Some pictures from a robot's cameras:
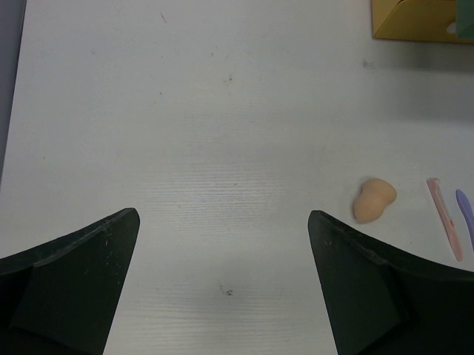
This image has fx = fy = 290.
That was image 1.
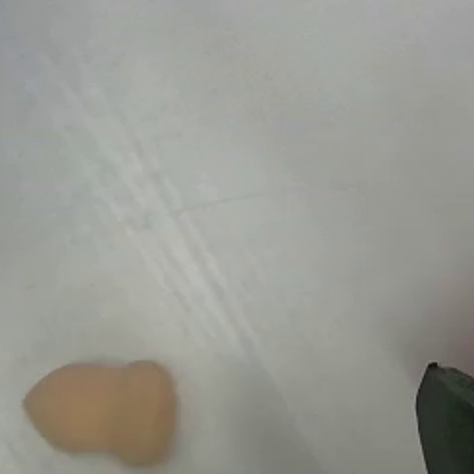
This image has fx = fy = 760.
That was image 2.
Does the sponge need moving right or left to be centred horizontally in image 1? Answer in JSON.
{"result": "left"}

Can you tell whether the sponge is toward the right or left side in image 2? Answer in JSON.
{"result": "left"}

